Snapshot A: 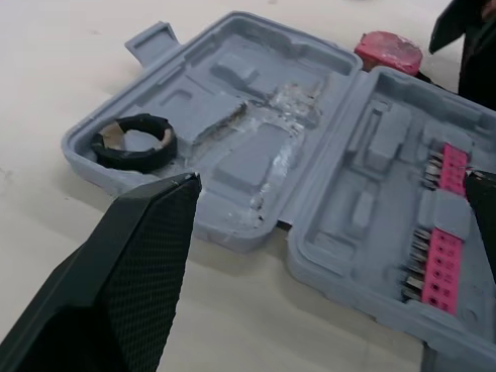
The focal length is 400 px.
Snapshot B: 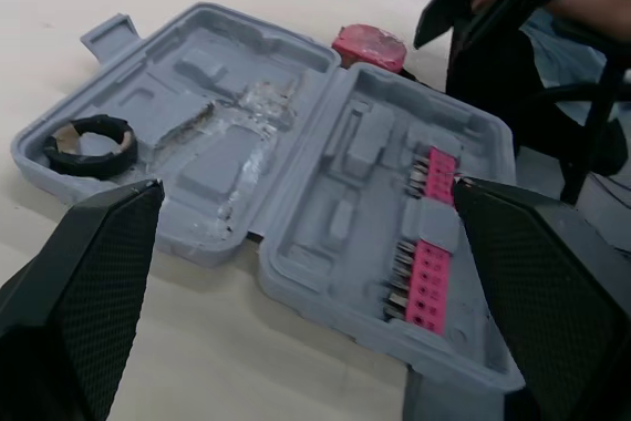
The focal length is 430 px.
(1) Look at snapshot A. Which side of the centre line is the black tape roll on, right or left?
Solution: left
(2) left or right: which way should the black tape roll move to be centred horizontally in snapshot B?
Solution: right
